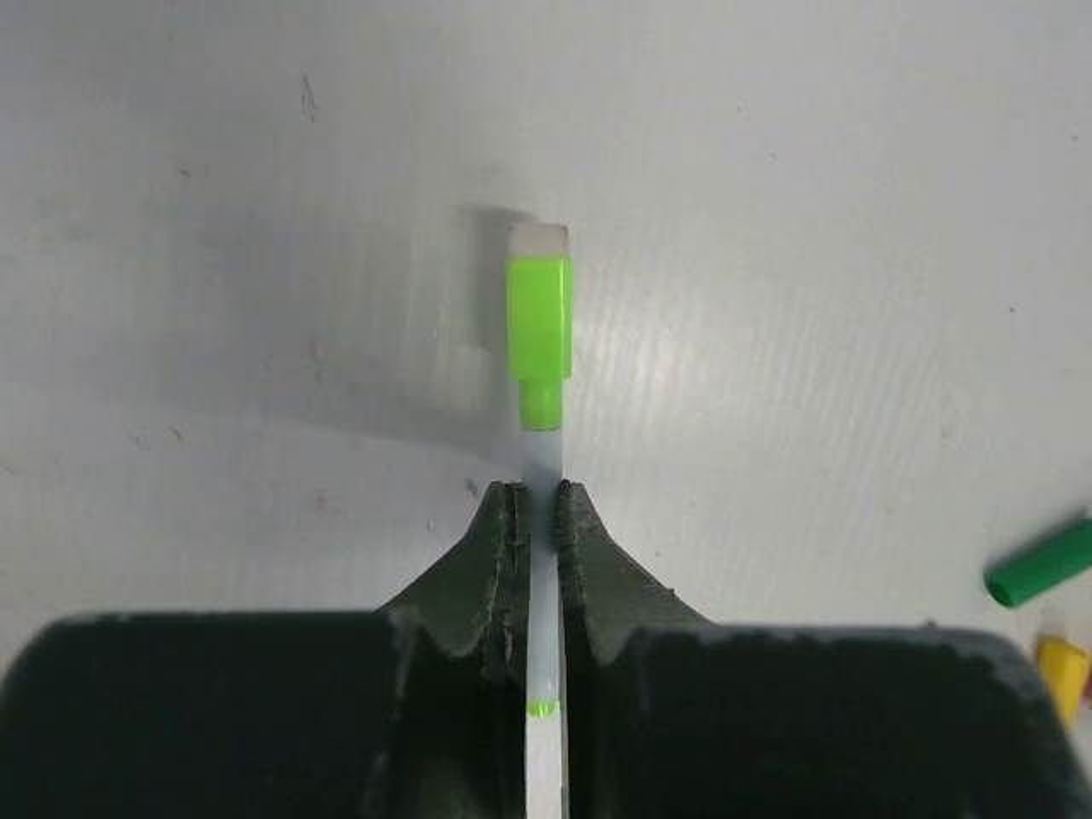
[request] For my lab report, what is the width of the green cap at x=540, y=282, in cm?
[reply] Approx. 1.2 cm
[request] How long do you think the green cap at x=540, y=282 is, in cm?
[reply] Approx. 3.4 cm
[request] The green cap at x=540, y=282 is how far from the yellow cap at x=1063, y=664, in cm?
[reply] Approx. 21.6 cm
